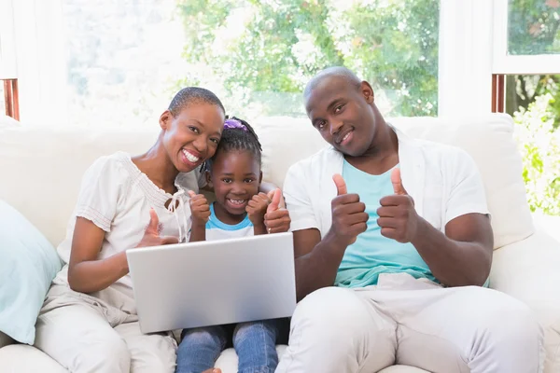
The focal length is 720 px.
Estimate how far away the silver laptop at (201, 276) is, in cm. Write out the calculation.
Opposite edges: (133, 291), (294, 273)
Physical size ≈ 34.4 cm
Size in pixels = √((294 − 133)² + (291 − 273)²) = 162 px
Distance from the camera = focal length × physical size / size in pixels = 720 × 34.4 / 162 = 152.9 cm
